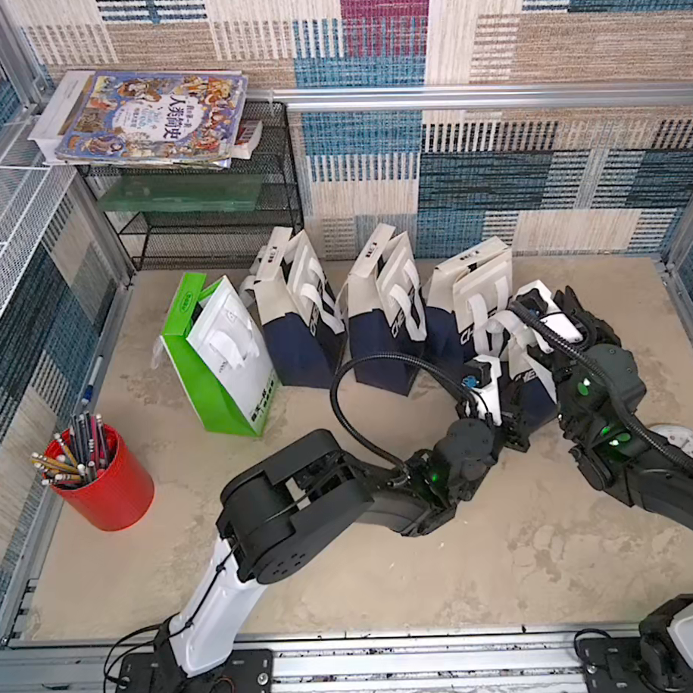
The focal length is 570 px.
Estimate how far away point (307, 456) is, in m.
0.56
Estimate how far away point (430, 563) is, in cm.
84.8
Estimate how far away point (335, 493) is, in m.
0.54
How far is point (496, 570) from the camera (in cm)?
84.0
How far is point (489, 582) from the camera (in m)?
0.83
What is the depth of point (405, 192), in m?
1.15
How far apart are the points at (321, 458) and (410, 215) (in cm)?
72.8
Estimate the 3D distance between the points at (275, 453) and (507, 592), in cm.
46.8
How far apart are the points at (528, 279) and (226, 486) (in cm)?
85.7
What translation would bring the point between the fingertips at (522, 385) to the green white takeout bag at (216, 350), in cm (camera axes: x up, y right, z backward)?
5.7, -44.6, 6.1
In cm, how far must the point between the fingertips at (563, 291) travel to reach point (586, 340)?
10.5
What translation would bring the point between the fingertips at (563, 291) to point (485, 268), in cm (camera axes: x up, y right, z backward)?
3.5, -10.1, -4.4
